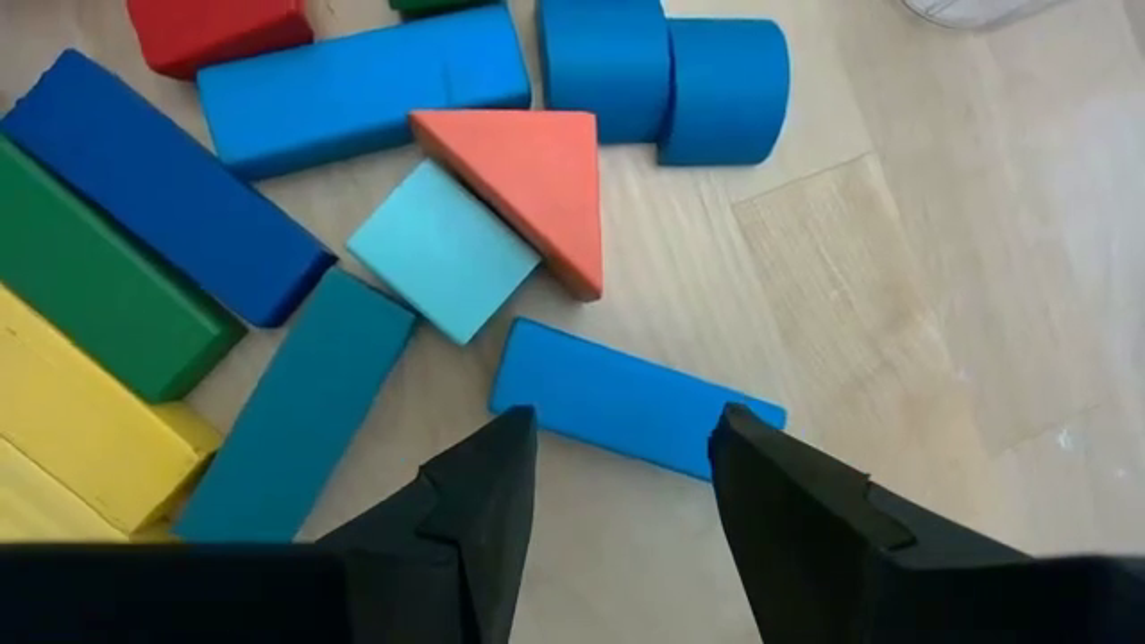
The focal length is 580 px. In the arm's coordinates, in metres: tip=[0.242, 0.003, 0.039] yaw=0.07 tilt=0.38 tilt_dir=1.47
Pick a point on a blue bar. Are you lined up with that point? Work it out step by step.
Blue bar: pixel (637, 401)
Going straight down, the gripper lands at: (607, 401)
Gap right in the image ≈ 0.008 m
Gap up in the image ≈ -0.001 m
Image right, in the arm's axes = (cos(yaw), sin(yaw)) = (cos(0.07), sin(0.07)) = (0.998, 0.070)
Image up, in the arm's axes = (-sin(yaw), cos(yaw)) = (-0.070, 0.998)
Move = gap right · image right + gap up · image up = 0.008 · (0.998, 0.070) + (-0.001) · (-0.070, 0.998) = (0.008, 0.000) m
Target = tip + move = (0.242, 0.003) + (0.008, 0.000) = (0.250, 0.003) m
Distance to move = √(0.008² + 0.000²) = 0.008 m
Lined up (within 0.02 m)? 0.008 < 0.02, so yes
